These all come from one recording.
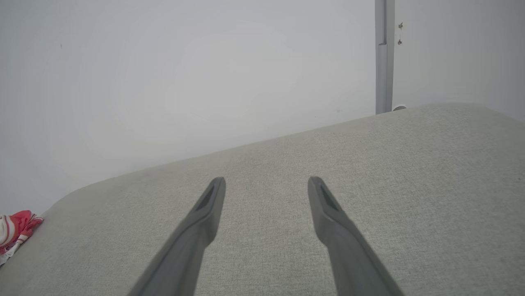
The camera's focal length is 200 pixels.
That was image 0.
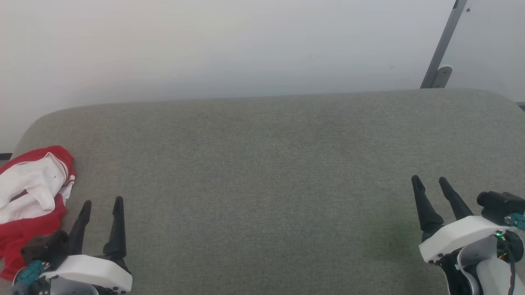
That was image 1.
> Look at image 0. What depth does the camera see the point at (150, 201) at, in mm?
approximately 369 mm
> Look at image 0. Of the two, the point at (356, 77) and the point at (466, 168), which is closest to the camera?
the point at (466, 168)
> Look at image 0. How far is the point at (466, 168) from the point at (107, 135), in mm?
approximately 868 mm
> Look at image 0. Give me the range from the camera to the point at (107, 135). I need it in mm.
approximately 657 mm
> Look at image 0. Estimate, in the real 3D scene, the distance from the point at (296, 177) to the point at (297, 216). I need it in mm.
approximately 71 mm
